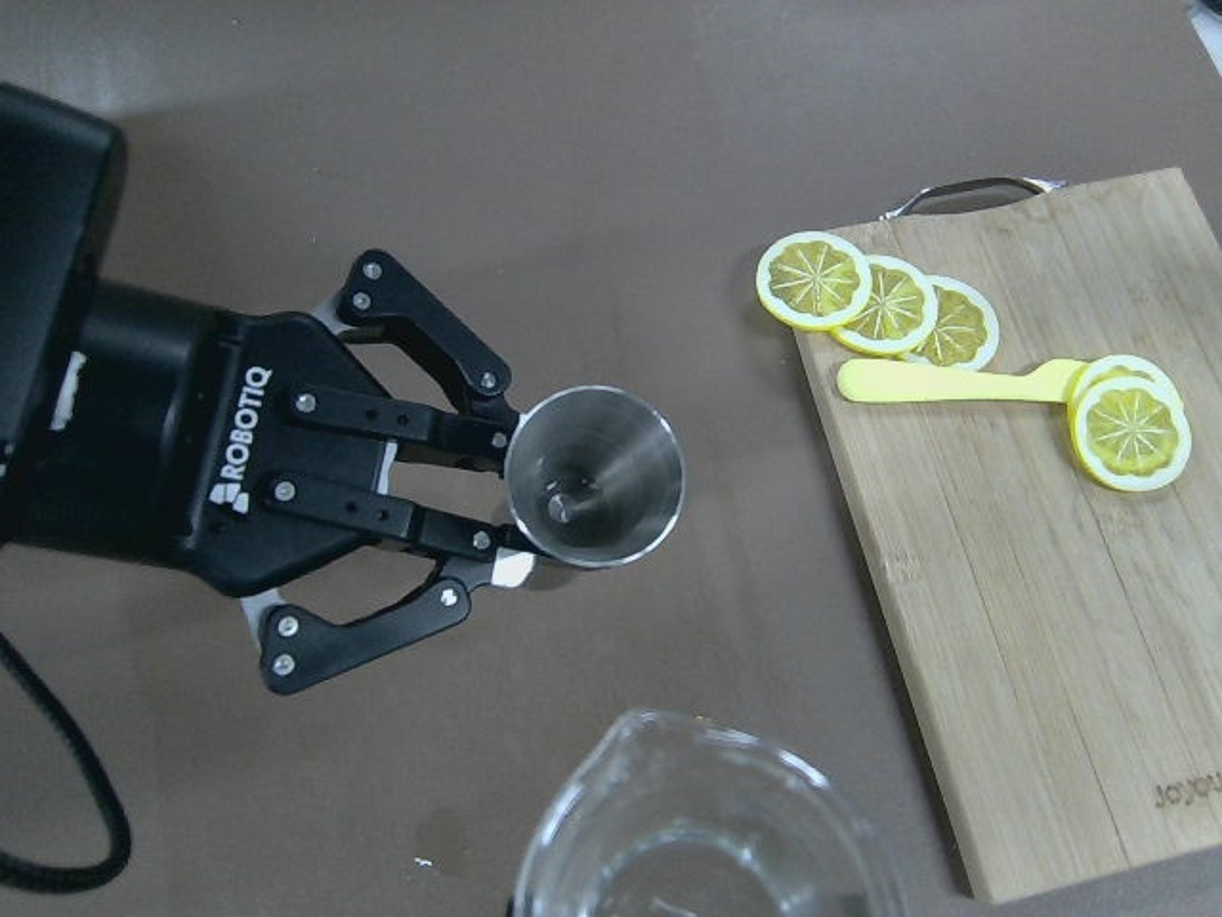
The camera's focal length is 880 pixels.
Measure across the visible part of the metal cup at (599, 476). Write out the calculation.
Physical size ~ 4.8 cm
Edge pixels: (505, 476), (684, 476)
Size in pixels = 684 - 505 = 179 px
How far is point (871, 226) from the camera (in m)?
0.472
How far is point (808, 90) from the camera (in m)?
0.525
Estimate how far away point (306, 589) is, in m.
0.413
